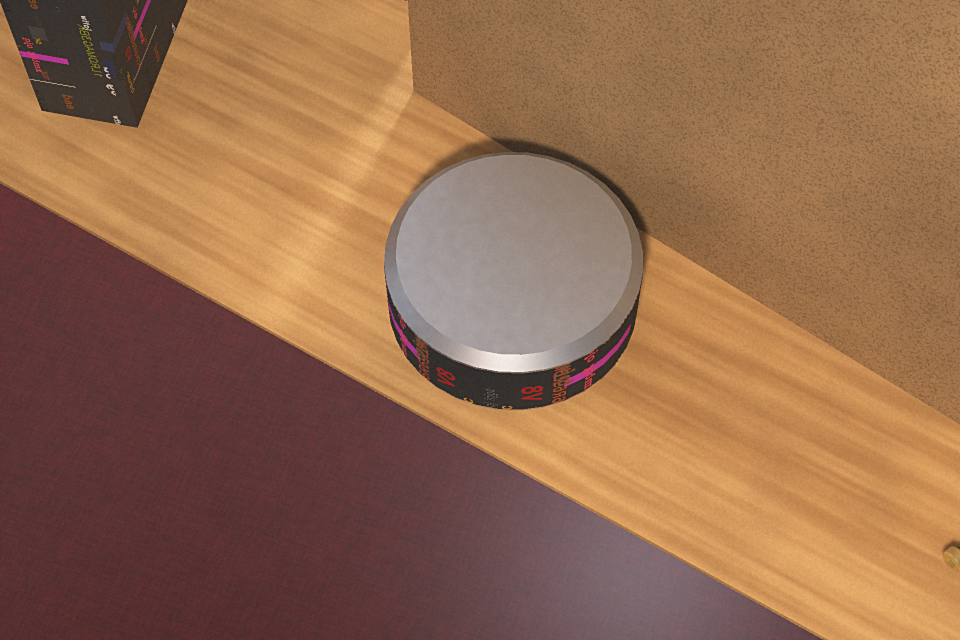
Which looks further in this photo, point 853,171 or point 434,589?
point 434,589

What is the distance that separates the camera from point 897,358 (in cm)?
54.9

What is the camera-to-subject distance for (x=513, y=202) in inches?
21.90

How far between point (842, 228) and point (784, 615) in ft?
0.40

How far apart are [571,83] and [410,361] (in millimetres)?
106

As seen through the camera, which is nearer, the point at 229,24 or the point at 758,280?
the point at 758,280

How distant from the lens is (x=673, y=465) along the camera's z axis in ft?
1.79

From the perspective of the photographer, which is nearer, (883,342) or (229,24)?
(883,342)

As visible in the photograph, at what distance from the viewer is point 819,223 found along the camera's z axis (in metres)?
0.52

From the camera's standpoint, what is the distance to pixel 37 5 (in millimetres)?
563

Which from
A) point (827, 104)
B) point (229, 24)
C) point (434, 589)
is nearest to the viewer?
point (827, 104)

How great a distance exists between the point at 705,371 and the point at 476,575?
0.98 metres

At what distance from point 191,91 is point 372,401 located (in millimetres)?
992

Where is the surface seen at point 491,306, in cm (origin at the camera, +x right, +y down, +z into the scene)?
(0.4, -0.4, 53.7)

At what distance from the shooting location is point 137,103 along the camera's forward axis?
61.0 cm

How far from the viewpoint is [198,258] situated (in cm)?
58.7

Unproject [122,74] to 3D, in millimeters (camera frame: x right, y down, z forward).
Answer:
(-125, -86, 589)

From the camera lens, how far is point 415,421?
5.221 ft

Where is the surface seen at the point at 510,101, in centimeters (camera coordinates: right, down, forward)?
(1.1, -7.6, 58.5)

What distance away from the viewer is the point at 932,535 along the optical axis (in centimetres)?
53.4

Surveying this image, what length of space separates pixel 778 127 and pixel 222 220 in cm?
20.5

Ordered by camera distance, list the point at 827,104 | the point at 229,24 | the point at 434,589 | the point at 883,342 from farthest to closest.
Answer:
the point at 434,589
the point at 229,24
the point at 883,342
the point at 827,104

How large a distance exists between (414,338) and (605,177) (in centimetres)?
9.5
